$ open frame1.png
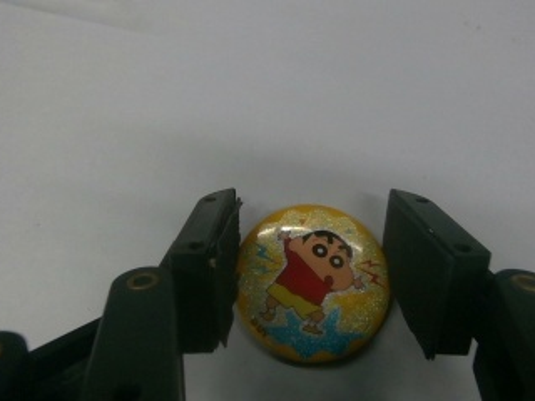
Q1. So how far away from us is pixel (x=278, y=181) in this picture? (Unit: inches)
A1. 4.9 inches

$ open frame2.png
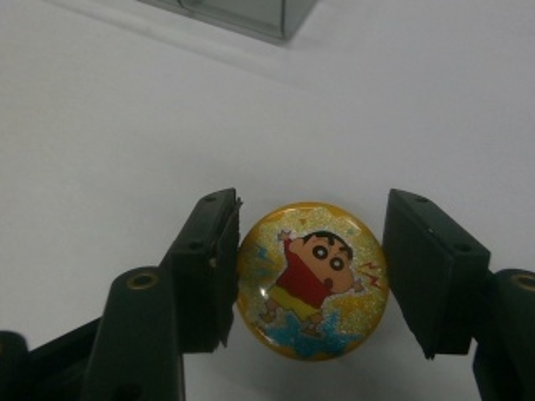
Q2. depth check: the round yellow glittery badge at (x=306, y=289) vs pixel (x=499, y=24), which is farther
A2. pixel (x=499, y=24)

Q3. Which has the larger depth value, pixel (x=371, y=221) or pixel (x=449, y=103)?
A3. pixel (x=449, y=103)

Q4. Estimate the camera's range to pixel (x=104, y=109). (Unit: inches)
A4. 6.9 inches

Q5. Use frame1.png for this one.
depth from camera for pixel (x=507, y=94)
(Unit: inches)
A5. 5.5 inches

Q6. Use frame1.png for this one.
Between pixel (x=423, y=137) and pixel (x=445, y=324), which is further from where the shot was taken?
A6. pixel (x=423, y=137)

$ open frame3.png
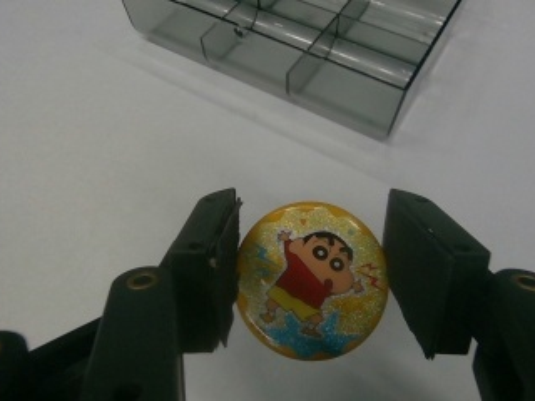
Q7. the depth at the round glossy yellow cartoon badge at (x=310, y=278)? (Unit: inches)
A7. 3.4 inches

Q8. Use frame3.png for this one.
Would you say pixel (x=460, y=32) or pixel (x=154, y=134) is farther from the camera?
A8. pixel (x=460, y=32)

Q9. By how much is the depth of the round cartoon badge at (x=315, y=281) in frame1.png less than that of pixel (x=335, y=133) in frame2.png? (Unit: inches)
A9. 3.2 inches

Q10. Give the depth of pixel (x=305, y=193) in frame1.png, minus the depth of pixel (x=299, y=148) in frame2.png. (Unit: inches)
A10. -1.7 inches

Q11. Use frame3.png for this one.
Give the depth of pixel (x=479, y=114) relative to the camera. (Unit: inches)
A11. 8.2 inches

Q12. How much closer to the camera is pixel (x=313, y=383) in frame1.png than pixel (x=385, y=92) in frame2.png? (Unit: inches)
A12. 3.8 inches

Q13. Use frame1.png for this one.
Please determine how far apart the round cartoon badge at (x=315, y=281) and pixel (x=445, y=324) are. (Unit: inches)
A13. 1.1 inches

